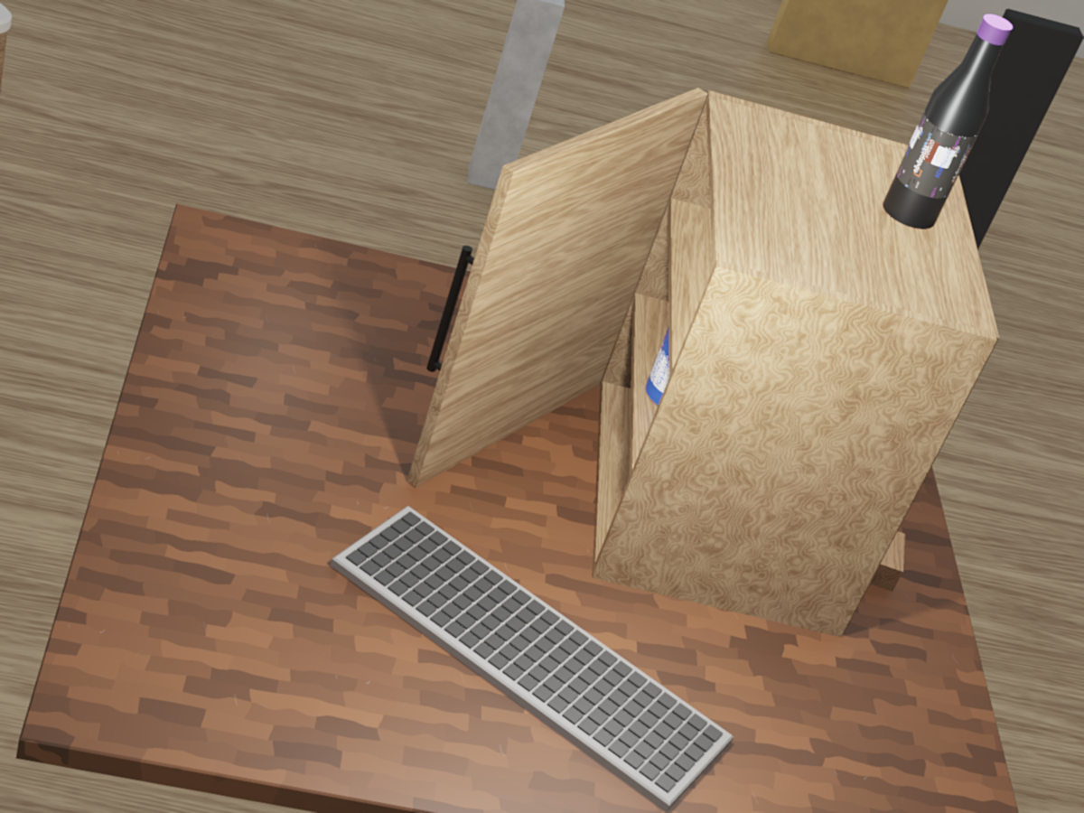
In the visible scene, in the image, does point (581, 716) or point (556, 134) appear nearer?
point (581, 716)

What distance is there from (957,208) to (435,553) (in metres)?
0.678

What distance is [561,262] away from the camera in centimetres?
205.7

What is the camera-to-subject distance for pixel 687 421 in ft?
6.343

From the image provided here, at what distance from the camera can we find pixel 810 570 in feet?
6.721

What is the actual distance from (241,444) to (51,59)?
2.457m

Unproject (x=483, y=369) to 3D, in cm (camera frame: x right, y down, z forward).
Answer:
(-6.4, -4.0, 206.2)

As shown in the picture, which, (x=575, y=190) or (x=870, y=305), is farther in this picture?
(x=575, y=190)

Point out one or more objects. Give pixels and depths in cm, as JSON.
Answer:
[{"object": "bottle", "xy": [947, 132], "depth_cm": 191.7}]

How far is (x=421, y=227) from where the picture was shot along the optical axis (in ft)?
13.589

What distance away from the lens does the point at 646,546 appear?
2.040m

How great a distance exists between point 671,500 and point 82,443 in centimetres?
161.8

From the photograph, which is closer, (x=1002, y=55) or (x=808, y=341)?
(x=808, y=341)

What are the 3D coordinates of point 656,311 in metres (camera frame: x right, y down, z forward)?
(0.136, -0.113, 2.241)

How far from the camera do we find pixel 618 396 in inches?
91.57

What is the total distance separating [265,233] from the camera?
2410 millimetres

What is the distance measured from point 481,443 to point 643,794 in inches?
19.71

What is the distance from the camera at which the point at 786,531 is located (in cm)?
201.7
